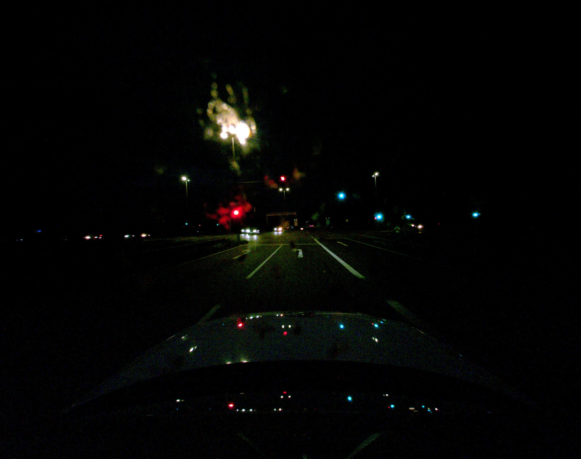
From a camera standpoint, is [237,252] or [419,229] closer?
[237,252]

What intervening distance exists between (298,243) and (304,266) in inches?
461

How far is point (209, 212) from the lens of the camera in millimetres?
66343

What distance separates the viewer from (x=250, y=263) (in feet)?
31.1

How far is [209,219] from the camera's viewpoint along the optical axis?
66315 mm

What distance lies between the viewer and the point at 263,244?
19.8m

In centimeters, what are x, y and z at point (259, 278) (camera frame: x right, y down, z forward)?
(-107, 153, 670)

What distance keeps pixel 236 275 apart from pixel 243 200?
54.1 feet

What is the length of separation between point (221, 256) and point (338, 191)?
21.1m

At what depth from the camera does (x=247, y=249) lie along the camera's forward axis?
15853 millimetres

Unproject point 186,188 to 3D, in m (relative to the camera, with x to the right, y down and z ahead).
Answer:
(-21.10, -7.68, 42.41)

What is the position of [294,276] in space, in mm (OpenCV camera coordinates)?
(12, 1514, 6975)

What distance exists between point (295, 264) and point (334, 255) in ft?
11.6

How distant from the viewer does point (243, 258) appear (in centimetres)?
1124

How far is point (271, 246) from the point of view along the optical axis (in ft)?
58.9

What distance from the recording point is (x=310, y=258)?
1081 cm

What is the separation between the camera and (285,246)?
17832 millimetres

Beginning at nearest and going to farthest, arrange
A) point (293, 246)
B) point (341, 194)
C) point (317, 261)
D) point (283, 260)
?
1. point (317, 261)
2. point (283, 260)
3. point (293, 246)
4. point (341, 194)

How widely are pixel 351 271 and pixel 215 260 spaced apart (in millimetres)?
6680

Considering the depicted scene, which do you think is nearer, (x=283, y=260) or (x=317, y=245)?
(x=283, y=260)

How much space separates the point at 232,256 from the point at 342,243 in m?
10.0

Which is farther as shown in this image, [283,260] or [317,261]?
[283,260]

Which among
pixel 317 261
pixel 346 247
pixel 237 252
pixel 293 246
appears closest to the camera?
pixel 317 261
